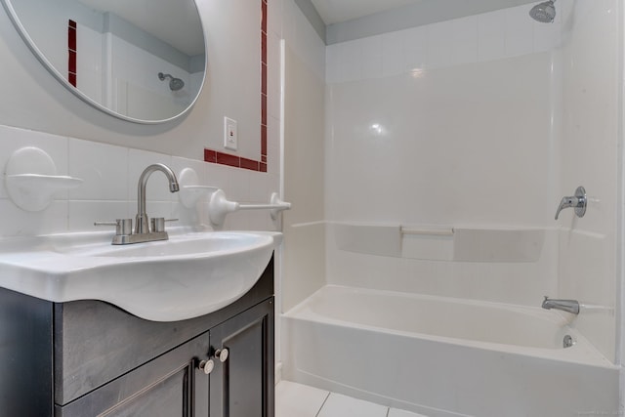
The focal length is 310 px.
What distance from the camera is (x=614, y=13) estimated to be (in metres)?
1.12

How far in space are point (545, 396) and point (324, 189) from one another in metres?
1.58

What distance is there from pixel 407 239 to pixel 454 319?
0.54m

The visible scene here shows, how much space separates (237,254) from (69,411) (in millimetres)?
321

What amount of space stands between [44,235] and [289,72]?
140cm

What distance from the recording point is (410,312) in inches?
74.9

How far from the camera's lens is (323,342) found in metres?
1.54

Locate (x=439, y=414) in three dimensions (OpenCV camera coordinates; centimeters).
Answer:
(55, 89, 132)

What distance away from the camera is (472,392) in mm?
1277

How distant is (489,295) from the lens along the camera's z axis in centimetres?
181

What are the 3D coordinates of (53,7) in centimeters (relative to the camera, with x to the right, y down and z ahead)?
(-60, -47, 71)

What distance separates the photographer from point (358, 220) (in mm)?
2150

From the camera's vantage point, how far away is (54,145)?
26.7 inches

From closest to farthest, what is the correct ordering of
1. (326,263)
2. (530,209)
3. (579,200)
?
(579,200) < (530,209) < (326,263)

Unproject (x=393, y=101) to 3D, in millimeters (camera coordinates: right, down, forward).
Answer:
(540, -720, 2049)

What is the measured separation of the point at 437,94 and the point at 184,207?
5.57ft

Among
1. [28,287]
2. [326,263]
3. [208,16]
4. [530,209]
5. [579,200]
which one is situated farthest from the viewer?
[326,263]

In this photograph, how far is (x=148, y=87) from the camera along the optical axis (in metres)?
0.94

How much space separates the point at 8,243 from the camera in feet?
1.94

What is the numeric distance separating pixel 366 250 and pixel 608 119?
1.35 meters

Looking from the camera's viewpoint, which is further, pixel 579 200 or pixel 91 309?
pixel 579 200

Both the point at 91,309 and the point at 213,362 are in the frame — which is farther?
the point at 213,362
